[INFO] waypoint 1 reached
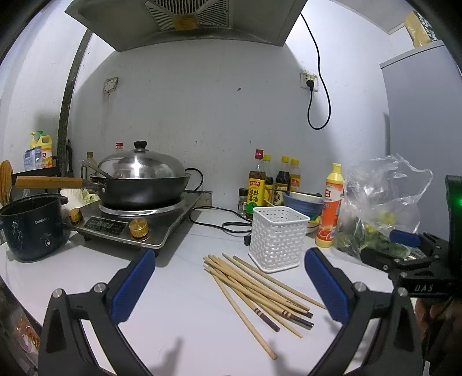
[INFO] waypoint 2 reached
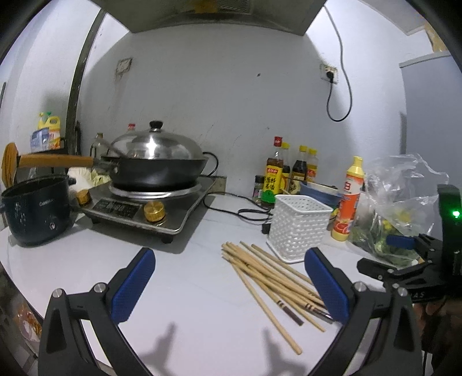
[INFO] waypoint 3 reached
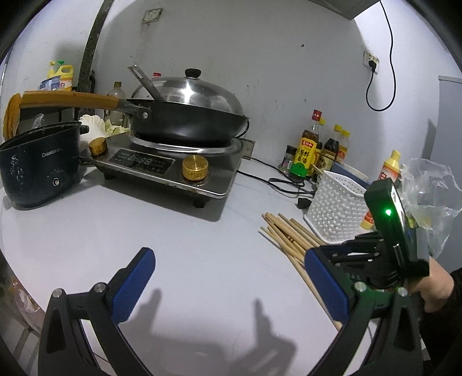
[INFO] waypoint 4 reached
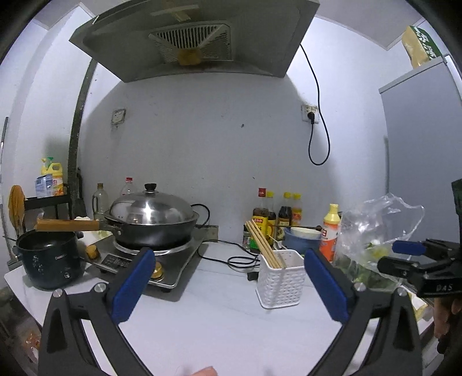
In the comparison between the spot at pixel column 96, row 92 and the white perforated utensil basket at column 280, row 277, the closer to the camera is the white perforated utensil basket at column 280, row 277.
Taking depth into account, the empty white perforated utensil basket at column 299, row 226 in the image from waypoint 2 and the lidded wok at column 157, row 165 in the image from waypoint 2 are 312 millimetres apart.
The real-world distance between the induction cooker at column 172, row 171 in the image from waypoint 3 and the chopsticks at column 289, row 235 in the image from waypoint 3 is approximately 230 millimetres.
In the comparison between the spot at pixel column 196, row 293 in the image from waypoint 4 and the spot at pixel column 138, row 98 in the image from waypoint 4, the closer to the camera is the spot at pixel column 196, row 293 in the image from waypoint 4.
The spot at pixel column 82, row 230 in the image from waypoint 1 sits 318 millimetres from the camera.
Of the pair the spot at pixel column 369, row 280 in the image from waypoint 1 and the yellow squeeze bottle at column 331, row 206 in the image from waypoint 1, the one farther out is the yellow squeeze bottle at column 331, row 206 in the image from waypoint 1.
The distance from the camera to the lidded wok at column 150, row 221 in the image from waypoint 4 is 446 millimetres.
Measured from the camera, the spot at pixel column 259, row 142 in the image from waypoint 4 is 777 millimetres away.
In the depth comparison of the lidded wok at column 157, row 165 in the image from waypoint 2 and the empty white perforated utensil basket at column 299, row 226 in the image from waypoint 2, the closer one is the empty white perforated utensil basket.
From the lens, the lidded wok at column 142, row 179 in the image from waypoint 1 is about 369 millimetres away.
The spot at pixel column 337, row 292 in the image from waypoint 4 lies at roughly 63 millimetres from the camera.
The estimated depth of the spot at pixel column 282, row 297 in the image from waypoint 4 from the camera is 356 millimetres.
